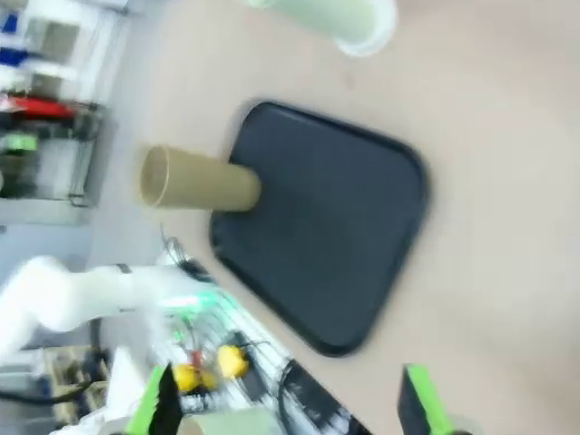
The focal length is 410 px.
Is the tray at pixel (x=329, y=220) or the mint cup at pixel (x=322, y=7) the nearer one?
The mint cup
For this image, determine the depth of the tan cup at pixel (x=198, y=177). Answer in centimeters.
50.1 cm
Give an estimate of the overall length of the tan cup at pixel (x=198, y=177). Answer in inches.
7.1 in
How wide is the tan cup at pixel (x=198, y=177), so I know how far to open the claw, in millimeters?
74 mm
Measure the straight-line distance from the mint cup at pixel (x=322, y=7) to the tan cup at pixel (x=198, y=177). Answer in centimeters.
25.6 cm
